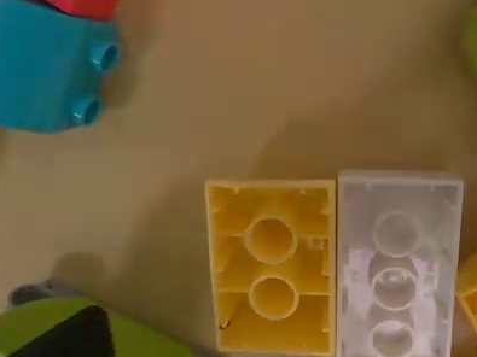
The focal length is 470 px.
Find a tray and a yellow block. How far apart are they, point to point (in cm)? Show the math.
Tray: pixel (310, 10), depth ≈ 12.9 cm
Yellow block: pixel (239, 281), depth ≈ 12.7 cm
Offset across the image ≈ 7.6 cm
Depth offset = 12.9 − 12.7 = 0.2 cm
Distance = √(offset across the image² + depth offset²) = √(7.6² + 0.2²) = 7.6 cm
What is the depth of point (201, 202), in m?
0.14
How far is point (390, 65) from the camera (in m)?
0.13
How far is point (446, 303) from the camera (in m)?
0.13
